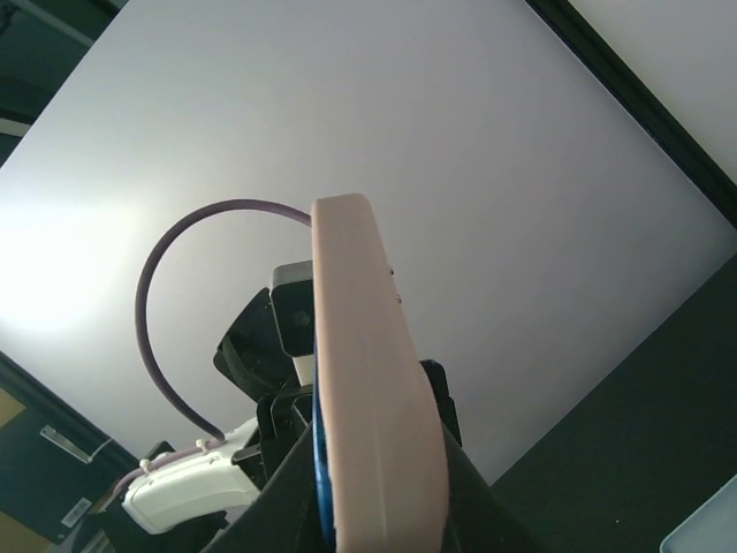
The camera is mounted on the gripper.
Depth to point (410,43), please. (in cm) 68.6
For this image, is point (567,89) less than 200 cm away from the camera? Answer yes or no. Yes.
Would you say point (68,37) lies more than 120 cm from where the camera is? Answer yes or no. Yes.
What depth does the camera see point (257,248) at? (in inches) 28.6
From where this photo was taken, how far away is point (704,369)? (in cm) 57.8
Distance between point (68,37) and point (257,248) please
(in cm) 265.7
